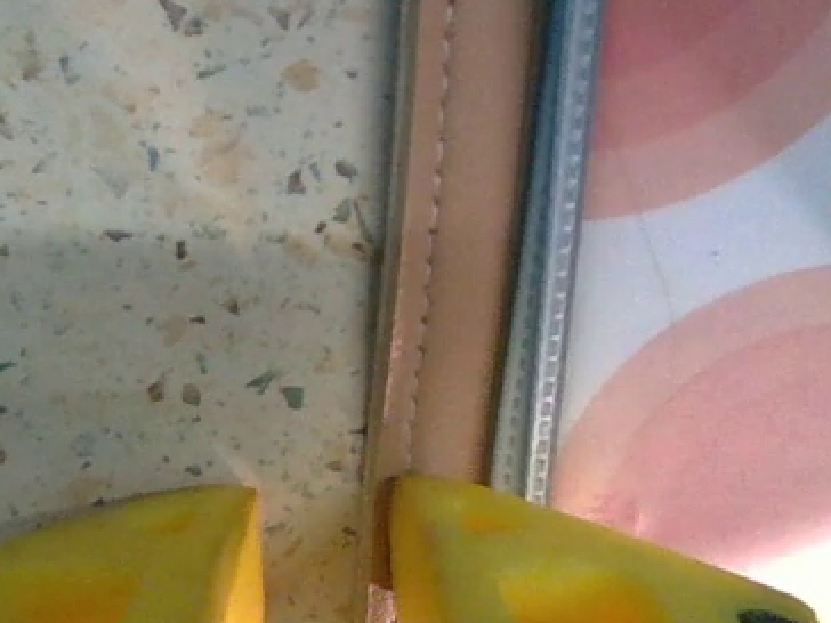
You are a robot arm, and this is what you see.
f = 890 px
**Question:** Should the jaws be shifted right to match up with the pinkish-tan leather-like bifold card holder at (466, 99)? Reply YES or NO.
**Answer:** YES

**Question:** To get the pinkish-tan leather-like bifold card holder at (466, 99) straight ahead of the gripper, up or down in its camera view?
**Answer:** up

